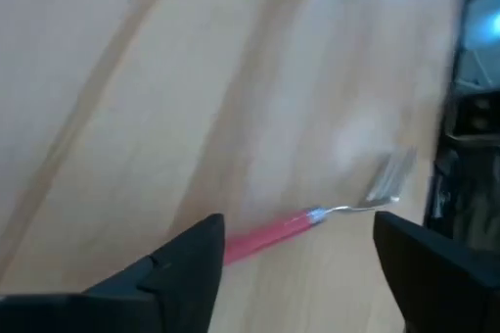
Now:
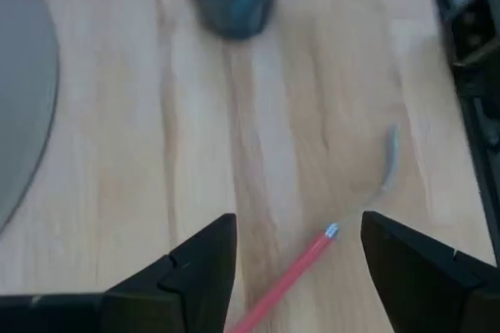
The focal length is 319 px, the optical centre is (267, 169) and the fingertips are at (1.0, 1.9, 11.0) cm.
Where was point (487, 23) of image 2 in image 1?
[499, 117]
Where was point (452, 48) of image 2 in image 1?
[452, 121]
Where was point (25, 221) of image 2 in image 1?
out of view
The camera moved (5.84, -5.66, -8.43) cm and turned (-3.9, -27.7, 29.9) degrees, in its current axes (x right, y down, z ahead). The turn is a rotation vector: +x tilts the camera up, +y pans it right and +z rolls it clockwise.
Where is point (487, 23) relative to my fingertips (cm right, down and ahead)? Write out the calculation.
Same point in image 1: (499, 117)
Lens distortion: small
Without the rotation = (499, 117) rotated by (3.9, 27.7, -29.9) degrees = (777, -207)
Disparity in x = 777 - 487 = 290 px
Pixels from centre = 777 - 267 = 510 px
Depth = (focal length × move right - pixels from centre × move ahead) / disparity = (319 × 5.84 - 510 × (-8.43)) / 290 = (1862.96 - (-4299.3)) / 290 = 6162.26 / 290 = 21.2 cm
Right of the camera ≈ 14.9 cm
Down from the camera ≈ -9.8 cm
From the fingertips = (right, down, depth) - fingertips = (14.9, -9.8, 21.2) - (1.0, 1.9, 11.0) = (13.9, -11.7, 10.2) cm
Would closing now pinch that exact spot? no
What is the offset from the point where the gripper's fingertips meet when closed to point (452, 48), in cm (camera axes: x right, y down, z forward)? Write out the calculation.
Same point in image 1: (452, 121)
Lens distortion: small
Without the rotation = (452, 121) rotated by (3.9, 27.7, -29.9) degrees = (669, -127)
Disparity in x = 669 - 452 = 217 px
Pixels from centre = 669 - 267 = 402 px
Depth = (focal length × move right - pixels from centre × move ahead) / disparity = (319 × 5.84 - 402 × (-8.43)) / 217 = (1862.96 - (-3388.86)) / 217 = 5251.82 / 217 = 24.2 cm
Right of the camera ≈ 14.2 cm
Down from the camera ≈ -9.3 cm
From the fingertips = (right, down, depth) - fingertips = (14.2, -9.3, 24.2) - (1.0, 1.9, 11.0) = (13.2, -11.2, 13.2) cm
Would closing now pinch that exact spot? no
